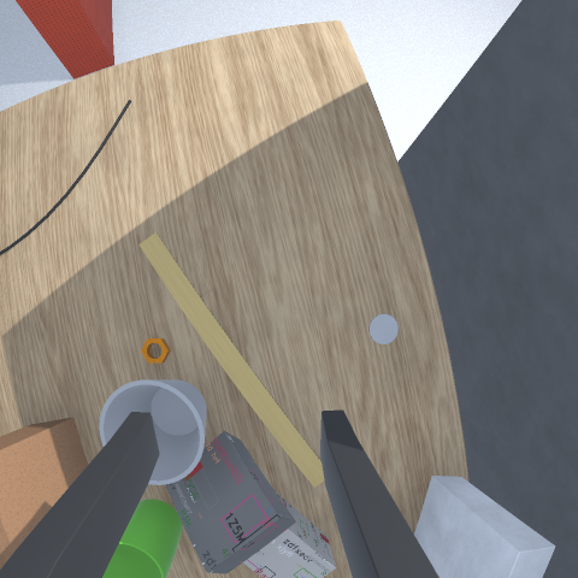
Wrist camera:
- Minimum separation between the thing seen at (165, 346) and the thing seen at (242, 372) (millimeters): 26
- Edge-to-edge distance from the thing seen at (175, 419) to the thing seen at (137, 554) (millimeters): 48
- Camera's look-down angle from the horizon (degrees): 84
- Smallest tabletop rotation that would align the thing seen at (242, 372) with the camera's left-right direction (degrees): 54
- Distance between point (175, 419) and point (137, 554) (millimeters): 125
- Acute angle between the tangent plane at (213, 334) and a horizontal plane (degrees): 0
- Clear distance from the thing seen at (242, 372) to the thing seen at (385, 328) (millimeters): 91
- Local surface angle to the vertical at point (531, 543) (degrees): 1
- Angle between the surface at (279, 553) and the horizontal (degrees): 0
